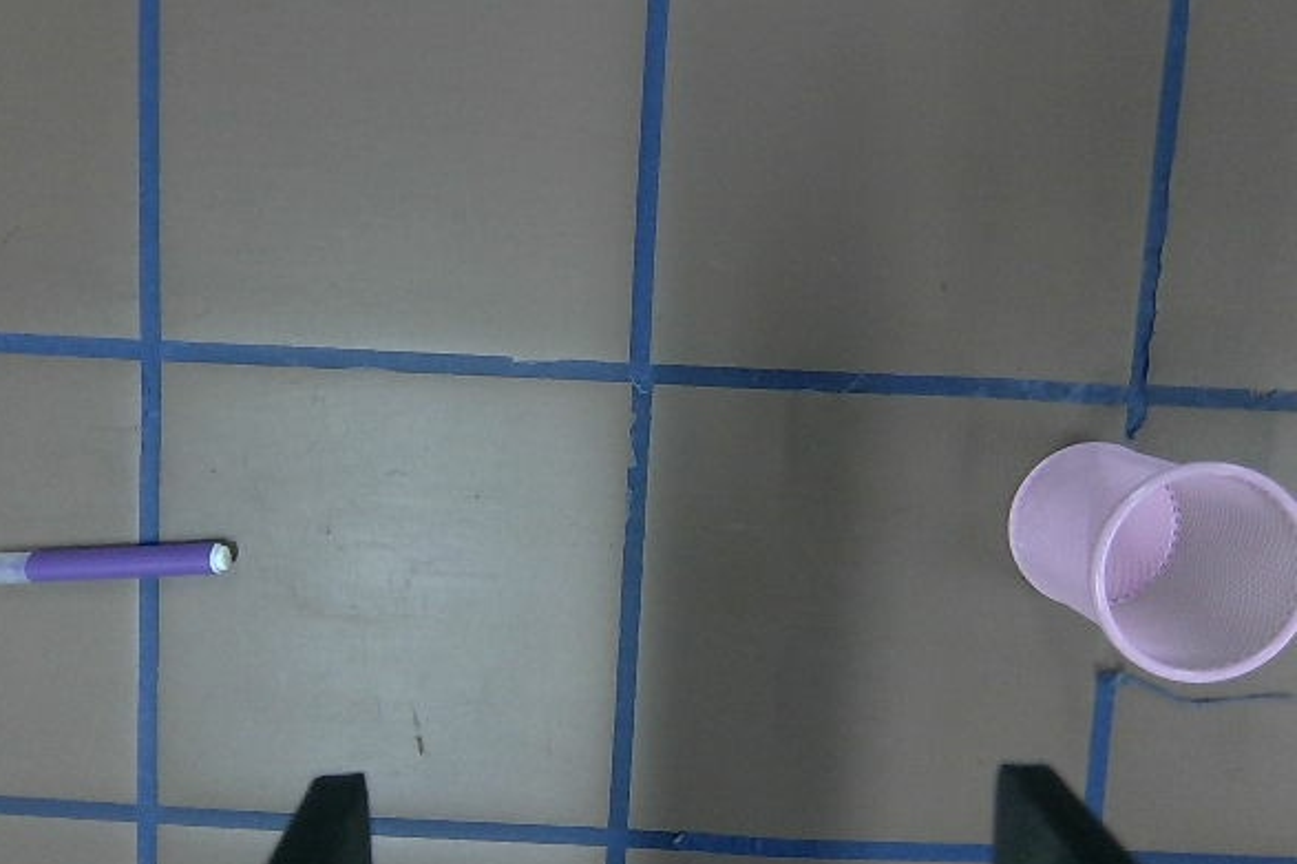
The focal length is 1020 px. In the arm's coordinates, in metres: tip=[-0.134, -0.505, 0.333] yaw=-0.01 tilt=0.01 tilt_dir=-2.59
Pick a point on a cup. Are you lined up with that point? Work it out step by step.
Cup: at (1172, 553)
Where the gripper would land: (630, 460)
Gap right in the image ≈ 0.264 m
Gap up in the image ≈ -0.046 m
Image right, in the arm's axes = (cos(yaw), sin(yaw)) = (cos(-0.01), sin(-0.01)) = (1.000, -0.010)
Image up, in the arm's axes = (-sin(yaw), cos(yaw)) = (0.010, 1.000)
Move = gap right × image right + gap up × image up = 0.264 × (1.000, -0.010) + (-0.046) × (0.010, 1.000) = (0.264, -0.049) m
Goal = tip + move = (-0.134, -0.505) + (0.264, -0.049) = (0.130, -0.554) m
Length of the move = √(0.264² + (-0.049)²) = 0.269 m
Lined up (within 0.02 m)? 0.269 ≥ 0.02, so no
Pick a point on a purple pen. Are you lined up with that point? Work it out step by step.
Purple pen: at (184, 557)
Where the gripper would land: (630, 460)
Gap right in the image ≈ -0.218 m
Gap up in the image ≈ -0.045 m
Image right, in the arm's axes = (cos(yaw), sin(yaw)) = (cos(-0.01), sin(-0.01)) = (1.000, -0.010)
Image up, in the arm's axes = (-sin(yaw), cos(yaw)) = (0.010, 1.000)
Move = gap right × image right + gap up × image up = -0.218 × (1.000, -0.010) + (-0.045) × (0.010, 1.000) = (-0.218, -0.043) m
Goal = tip + move = (-0.134, -0.505) + (-0.218, -0.043) = (-0.352, -0.548) m
Length of the move = √((-0.218)² + (-0.043)²) = 0.222 m
Lined up (within 0.02 m)? 0.222 ≥ 0.02, so no
